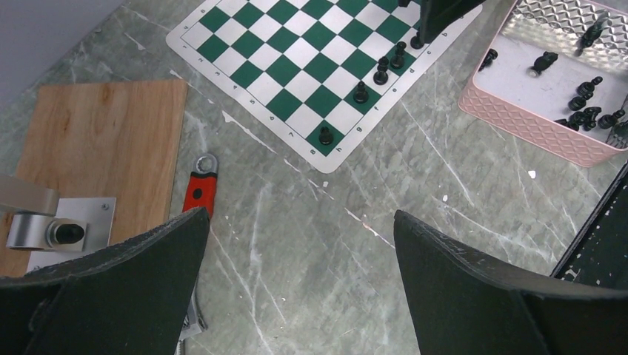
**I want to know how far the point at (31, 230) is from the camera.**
32.6 centimeters

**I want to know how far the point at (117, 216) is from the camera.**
39.5 centimeters

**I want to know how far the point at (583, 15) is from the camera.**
39.7 centimeters

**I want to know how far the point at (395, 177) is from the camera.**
38.9 centimeters

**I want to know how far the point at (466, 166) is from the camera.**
38.4 centimeters

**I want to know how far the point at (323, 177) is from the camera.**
39.8 centimeters

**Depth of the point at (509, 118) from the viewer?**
36.9 centimeters

